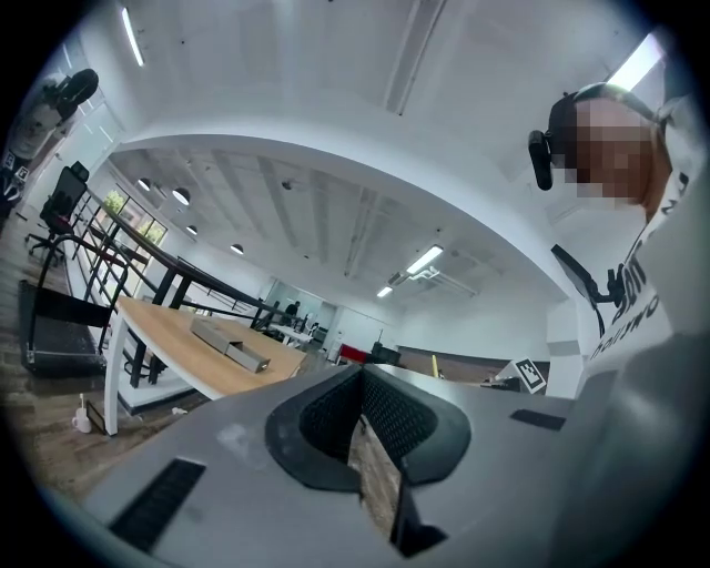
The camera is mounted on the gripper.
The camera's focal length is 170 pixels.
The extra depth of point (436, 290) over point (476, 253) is 6.8 feet.
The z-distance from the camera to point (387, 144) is 3.9 feet.
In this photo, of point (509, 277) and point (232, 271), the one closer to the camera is point (509, 277).
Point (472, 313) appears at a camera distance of 10.7 feet.
